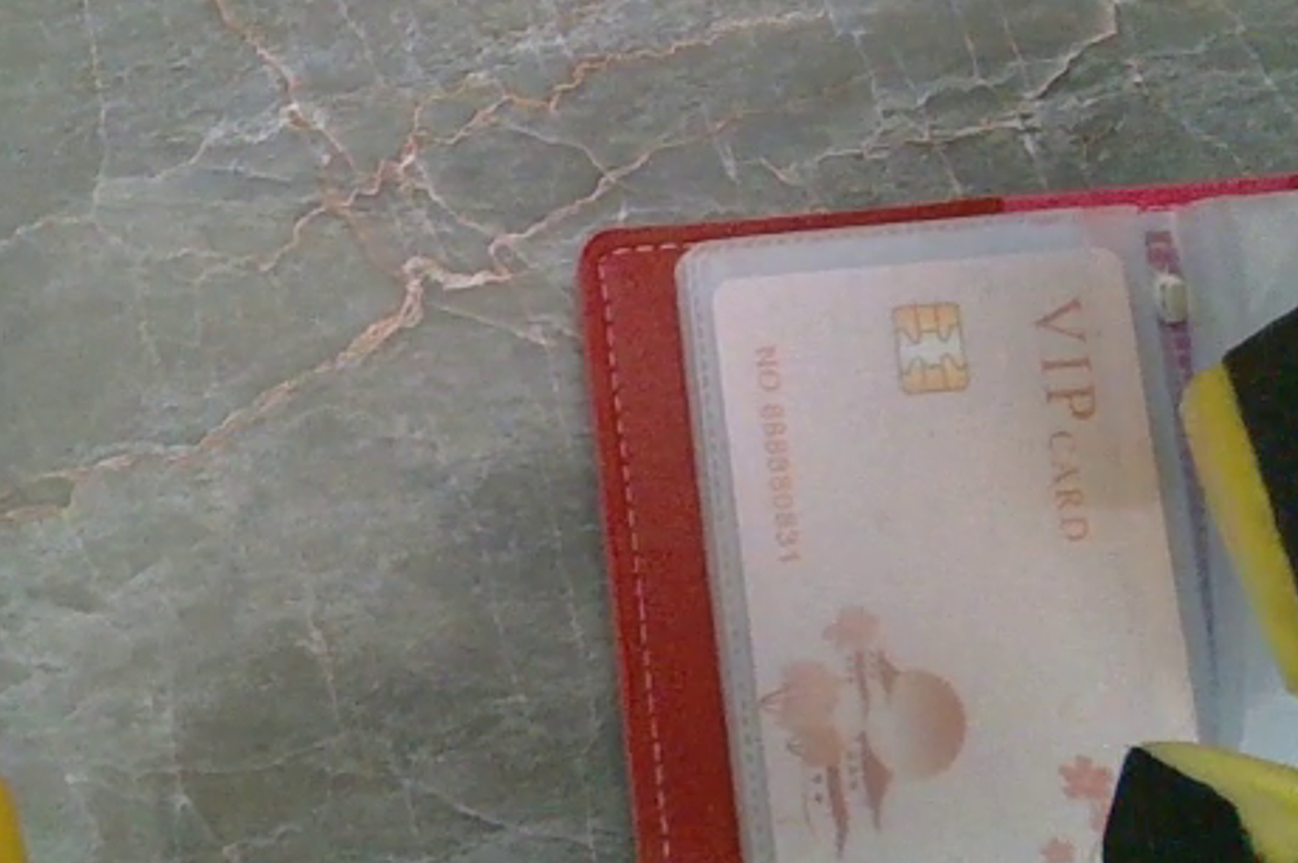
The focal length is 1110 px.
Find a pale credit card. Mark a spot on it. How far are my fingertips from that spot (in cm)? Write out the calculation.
Where the fingertips would meet: pixel (561, 805), depth ≈ 9.4 cm
Pale credit card: pixel (952, 624), depth ≈ 13.7 cm
Forward = object depth − fingertip depth = 13.7 − 9.4 = 4.3 cm
Right of the fingertips ≈ 4.9 cm
Down from the fingertips ≈ -0.6 cm
Straight-line distance = √(forward² + right² + down²) = √(4.3² + 4.9² + (-0.6)²) = 6.5 cm
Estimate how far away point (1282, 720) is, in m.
0.135
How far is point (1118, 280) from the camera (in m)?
0.145
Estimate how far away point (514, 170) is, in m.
0.154
